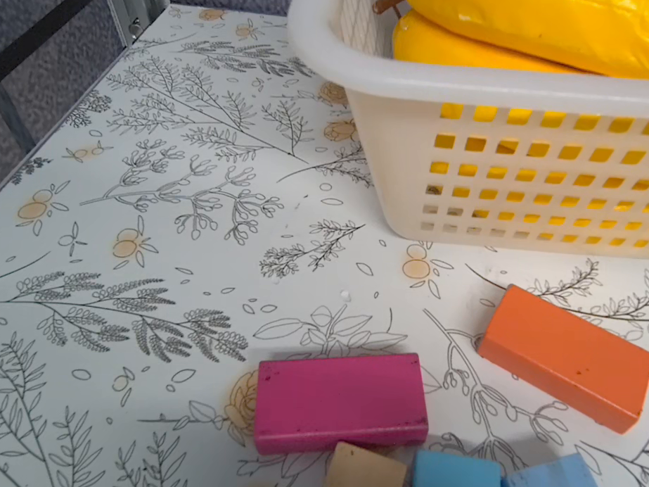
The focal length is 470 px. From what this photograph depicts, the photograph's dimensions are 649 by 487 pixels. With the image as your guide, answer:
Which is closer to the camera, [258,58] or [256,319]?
[256,319]

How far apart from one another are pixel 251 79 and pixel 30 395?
8.49 inches

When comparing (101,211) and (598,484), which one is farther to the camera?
(101,211)

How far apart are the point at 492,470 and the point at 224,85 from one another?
267mm

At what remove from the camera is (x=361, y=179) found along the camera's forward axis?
25.9 cm

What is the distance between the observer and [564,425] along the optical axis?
17.0cm

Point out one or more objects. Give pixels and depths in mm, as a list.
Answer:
- magenta block (337, 402): 166 mm
- orange block (567, 357): 170 mm

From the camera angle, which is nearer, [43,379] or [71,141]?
[43,379]

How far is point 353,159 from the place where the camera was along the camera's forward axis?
269 mm

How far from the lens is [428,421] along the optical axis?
0.174 m

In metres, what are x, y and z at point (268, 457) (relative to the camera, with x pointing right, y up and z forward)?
(-0.019, -0.072, 0.170)

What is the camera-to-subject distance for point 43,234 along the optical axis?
0.244 metres

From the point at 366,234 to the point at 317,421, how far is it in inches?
3.80

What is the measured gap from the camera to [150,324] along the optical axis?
20.8 centimetres

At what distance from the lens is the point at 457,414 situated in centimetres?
17.5

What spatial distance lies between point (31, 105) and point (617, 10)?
0.368 meters

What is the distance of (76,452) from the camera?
17.6 centimetres

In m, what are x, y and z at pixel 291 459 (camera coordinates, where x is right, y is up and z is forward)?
(-0.011, -0.072, 0.169)
